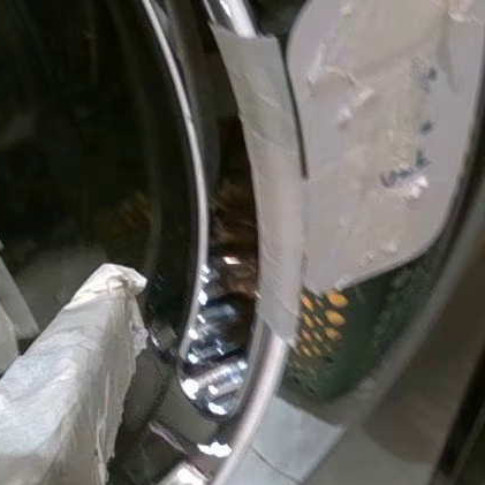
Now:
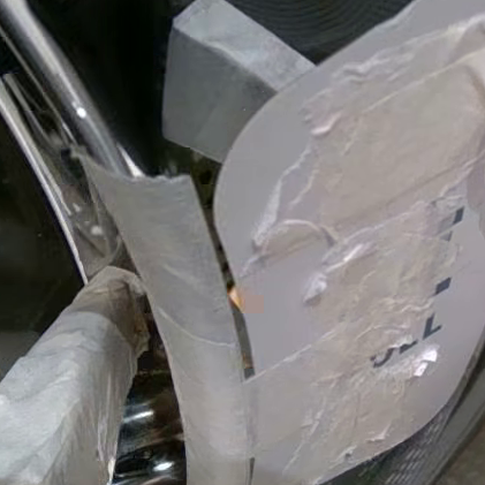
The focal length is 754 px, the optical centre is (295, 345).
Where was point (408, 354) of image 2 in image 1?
[407, 180]
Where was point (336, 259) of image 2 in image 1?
[356, 98]
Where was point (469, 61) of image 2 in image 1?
out of view
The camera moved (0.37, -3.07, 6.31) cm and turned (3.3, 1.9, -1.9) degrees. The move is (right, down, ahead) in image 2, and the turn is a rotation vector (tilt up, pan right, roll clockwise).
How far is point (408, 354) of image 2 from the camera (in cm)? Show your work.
In image 1: (407, 180)
Lens distortion: small
Without the rotation = (407, 180) rotated by (-3.3, -1.9, 1.9) degrees = (385, 229)
Disparity in y = 229 - 354 = -125 px
Pixels from centre = 229 - 345 = -116 px
Depth = (focal length × move down - pixels from centre × move ahead) / disparity = (754 × (-3.07) - (-116) × 6.31) / (-125) = (-2314.78 - (-731.96)) / (-125) = -1582.82 / (-125) = 12.7 cm
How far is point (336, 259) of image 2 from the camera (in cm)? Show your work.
In image 1: (356, 98)
Lens distortion: small
Without the rotation = (356, 98) rotated by (-3.3, -1.9, 1.9) degrees = (337, 147)
Disparity in y = 147 - 259 = -112 px
Pixels from centre = 147 - 345 = -198 px
Depth = (focal length × move down - pixels from centre × move ahead) / disparity = (754 × (-3.07) - (-198) × 6.31) / (-112) = (-2314.78 - (-1249.38)) / (-112) = -1065.4 / (-112) = 9.5 cm
